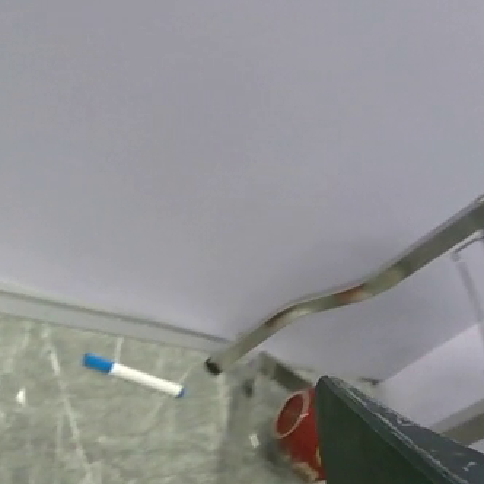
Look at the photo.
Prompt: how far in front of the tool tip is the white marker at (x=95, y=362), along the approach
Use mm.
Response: Approx. 257 mm

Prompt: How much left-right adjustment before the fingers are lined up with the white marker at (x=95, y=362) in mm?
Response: 77 mm left

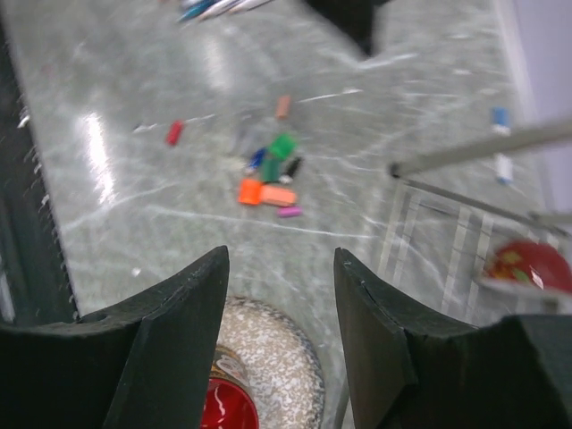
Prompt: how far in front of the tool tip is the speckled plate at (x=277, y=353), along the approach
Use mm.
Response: Approx. 72 mm

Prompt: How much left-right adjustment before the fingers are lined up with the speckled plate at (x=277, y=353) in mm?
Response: 15 mm left

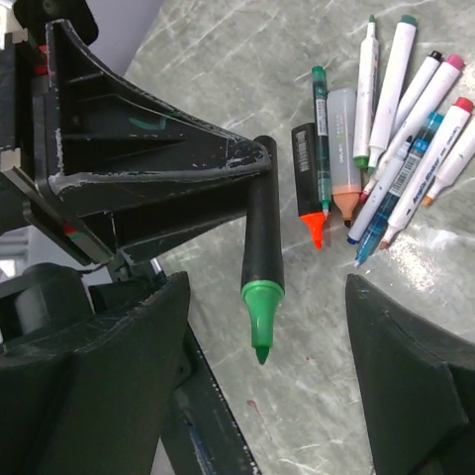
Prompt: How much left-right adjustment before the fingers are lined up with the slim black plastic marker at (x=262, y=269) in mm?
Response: 1 mm left

